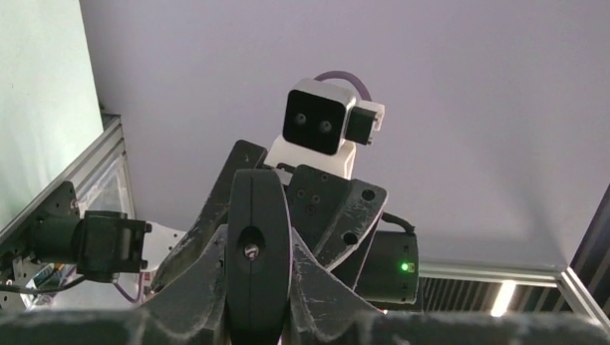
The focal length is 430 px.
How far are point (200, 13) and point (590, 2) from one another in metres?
0.602

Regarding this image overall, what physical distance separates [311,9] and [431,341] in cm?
71.4

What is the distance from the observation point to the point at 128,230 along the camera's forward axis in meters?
0.517

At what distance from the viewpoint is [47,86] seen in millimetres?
556

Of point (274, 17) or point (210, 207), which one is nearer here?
point (210, 207)

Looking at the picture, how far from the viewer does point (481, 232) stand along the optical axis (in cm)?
90.8

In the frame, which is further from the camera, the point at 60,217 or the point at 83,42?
the point at 83,42

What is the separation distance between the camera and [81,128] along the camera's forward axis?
655 mm

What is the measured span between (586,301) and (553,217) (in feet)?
0.573

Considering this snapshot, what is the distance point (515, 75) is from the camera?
0.749 m

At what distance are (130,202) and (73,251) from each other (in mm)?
349

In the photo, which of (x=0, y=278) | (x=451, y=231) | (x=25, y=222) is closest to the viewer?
(x=0, y=278)

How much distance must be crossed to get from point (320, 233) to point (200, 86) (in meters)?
0.574

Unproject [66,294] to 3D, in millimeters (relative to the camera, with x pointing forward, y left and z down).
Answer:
(630, 372, 190)

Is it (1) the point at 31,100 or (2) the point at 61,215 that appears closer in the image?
(1) the point at 31,100

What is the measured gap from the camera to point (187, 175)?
848mm

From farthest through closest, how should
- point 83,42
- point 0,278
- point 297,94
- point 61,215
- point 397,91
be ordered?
point 397,91, point 83,42, point 61,215, point 0,278, point 297,94

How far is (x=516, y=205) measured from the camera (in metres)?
0.875

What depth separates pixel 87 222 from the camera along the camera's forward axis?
19.93 inches

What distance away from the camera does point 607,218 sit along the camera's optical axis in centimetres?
246.8

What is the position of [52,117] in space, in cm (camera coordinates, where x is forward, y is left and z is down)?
(57.3, 35.7, -7.8)

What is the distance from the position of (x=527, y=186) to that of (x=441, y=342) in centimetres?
91.7

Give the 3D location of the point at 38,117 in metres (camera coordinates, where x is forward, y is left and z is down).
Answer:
(0.538, 0.355, -0.074)
